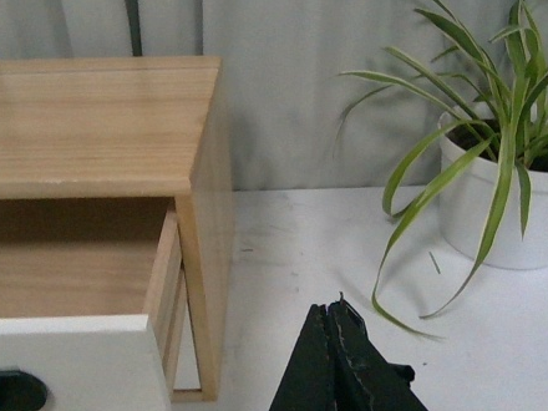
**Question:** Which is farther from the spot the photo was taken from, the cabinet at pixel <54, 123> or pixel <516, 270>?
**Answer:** Pixel <516, 270>

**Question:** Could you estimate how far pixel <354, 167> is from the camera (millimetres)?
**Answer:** 678 millimetres

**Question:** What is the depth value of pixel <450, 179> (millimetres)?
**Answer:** 472 millimetres

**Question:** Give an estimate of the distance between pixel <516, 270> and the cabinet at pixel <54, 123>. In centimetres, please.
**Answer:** 48.7 centimetres

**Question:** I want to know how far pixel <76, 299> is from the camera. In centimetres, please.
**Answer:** 32.5 centimetres

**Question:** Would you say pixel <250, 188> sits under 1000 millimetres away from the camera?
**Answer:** Yes

